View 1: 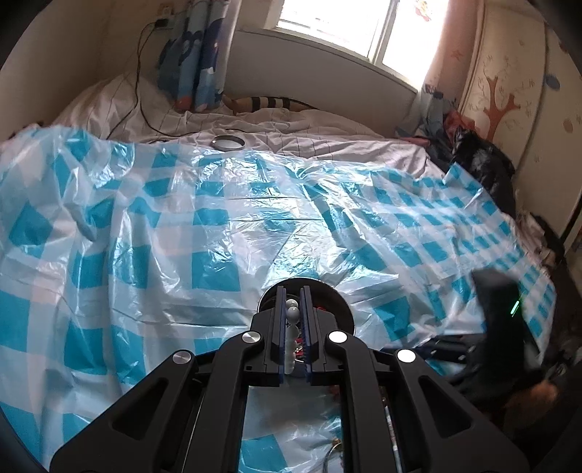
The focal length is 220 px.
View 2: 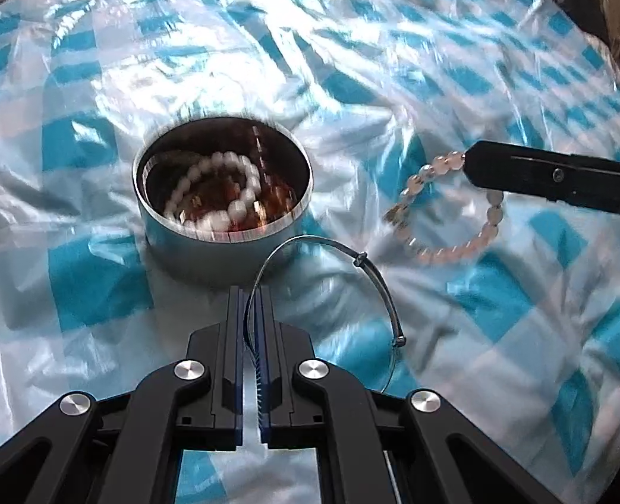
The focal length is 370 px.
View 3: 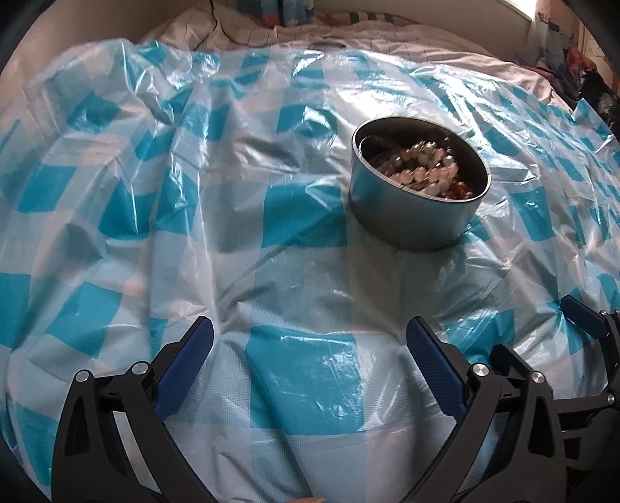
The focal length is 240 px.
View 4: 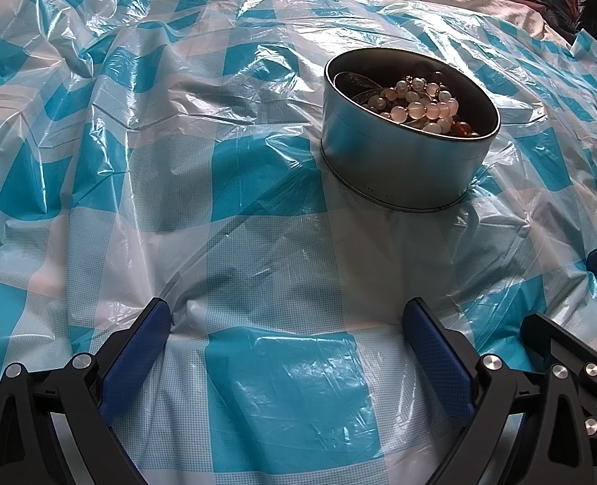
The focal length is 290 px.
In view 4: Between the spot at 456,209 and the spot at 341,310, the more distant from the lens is the spot at 456,209.
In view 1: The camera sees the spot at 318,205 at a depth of forty-five centimetres.
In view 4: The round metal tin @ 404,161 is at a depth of twelve centimetres.
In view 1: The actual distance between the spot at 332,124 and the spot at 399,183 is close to forty-seven centimetres.
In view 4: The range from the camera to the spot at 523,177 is fourteen centimetres.
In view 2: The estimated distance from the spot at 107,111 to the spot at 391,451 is twenty-eight centimetres.
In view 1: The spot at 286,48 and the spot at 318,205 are eighty-seven centimetres apart.
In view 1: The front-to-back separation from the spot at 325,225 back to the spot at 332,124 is fifty-three centimetres.
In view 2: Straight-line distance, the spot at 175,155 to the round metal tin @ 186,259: seven centimetres.
